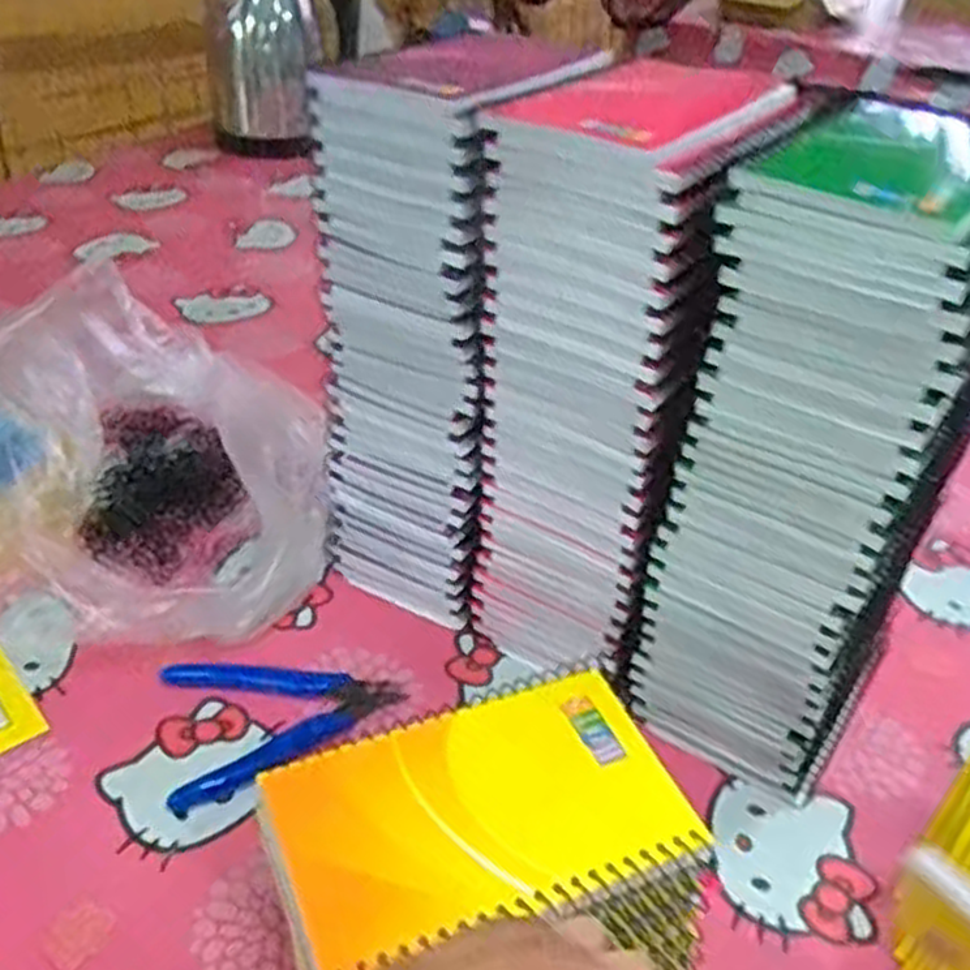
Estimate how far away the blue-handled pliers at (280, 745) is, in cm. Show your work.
Opposite edges: (167, 805), (405, 694)
Physical size parallel to the image plane ≈ 13.5 cm
Size in pixels = √((405 - 167)² + (805 - 694)²) = 263 px
Focal length ≈ 980 px
Depth = focal length · physical size / size in pixels = 980 · 13.5 / 263 = 50.3 cm
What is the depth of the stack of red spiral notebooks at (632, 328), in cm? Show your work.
Opposite edges: (691, 65), (501, 653)
Physical size parallel to the image plane ≈ 31.0 cm
Size in pixels = √((691 - 501)² + (653 - 65)²) = 618 px
Depth = focal length · physical size / size in pixels = 980 · 31.0 / 618 = 49.2 cm
